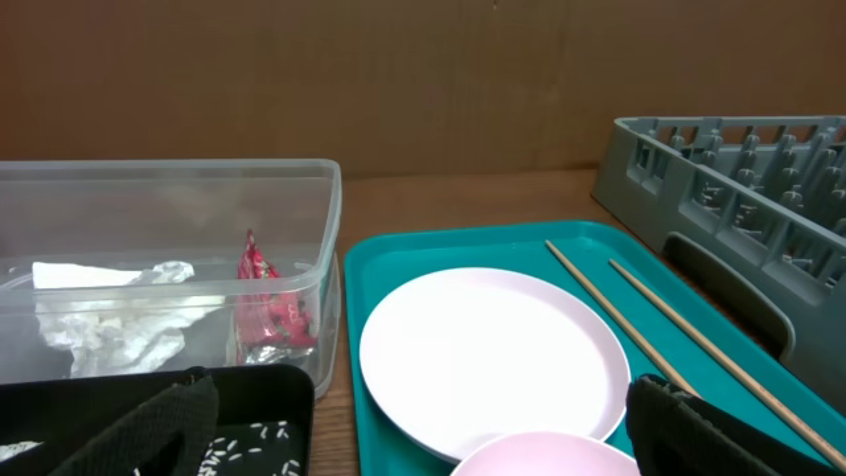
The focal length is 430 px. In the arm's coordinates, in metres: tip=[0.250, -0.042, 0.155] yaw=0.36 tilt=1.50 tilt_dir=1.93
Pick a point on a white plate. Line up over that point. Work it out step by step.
White plate: pixel (495, 361)
Spot straight below the gripper: below the picture
Error right in the picture ~ 0.060 m
Error up in the picture ~ 0.160 m
Picture right, in the arm's axes = (cos(yaw), sin(yaw)) = (cos(0.36), sin(0.36)) = (0.936, 0.352)
Picture up, in the arm's axes = (-sin(yaw), cos(yaw)) = (-0.352, 0.936)
Move = error right * picture right + error up * picture up = 0.060 * (0.936, 0.352) + 0.160 * (-0.352, 0.936) = (0.000, 0.171) m
Goal = tip + move = (0.250, -0.042) + (0.000, 0.171) = (0.250, 0.129) m
Distance to move = sqrt(0.000**2 + 0.171**2) = 0.171 m
Lined up to begin with (within 0.02 m)? 0.171 >= 0.02, so no
